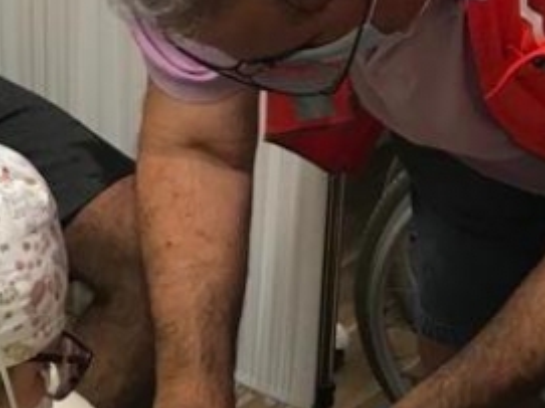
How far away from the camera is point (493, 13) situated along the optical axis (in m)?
1.08

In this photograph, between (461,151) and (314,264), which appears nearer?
(461,151)

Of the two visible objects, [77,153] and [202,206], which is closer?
[202,206]

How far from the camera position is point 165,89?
4.29 ft

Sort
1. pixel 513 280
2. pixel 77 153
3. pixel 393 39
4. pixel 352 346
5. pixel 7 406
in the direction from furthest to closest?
pixel 352 346 → pixel 77 153 → pixel 513 280 → pixel 393 39 → pixel 7 406

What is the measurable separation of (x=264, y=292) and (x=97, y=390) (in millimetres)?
492

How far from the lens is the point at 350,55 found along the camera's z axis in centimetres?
110

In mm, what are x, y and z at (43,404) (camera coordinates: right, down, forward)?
(-154, 135, 985)

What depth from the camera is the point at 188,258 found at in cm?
129

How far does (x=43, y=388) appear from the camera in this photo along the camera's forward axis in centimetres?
97

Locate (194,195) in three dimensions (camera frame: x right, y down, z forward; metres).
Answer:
(-0.07, -0.01, 1.30)

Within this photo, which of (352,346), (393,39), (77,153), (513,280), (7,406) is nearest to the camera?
(7,406)

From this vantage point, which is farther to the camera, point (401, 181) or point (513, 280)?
point (401, 181)

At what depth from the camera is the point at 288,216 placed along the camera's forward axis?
1957mm

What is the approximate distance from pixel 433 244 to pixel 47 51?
809 millimetres

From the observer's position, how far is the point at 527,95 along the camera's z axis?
112 centimetres

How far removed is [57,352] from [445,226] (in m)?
0.56

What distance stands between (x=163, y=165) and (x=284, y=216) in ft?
2.15

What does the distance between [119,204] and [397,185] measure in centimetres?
47

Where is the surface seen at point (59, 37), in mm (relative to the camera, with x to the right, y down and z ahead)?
(-291, -227, 2041)

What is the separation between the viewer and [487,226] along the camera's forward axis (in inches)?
54.7

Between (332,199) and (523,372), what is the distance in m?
0.69

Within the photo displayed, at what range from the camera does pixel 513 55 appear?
1.10 m
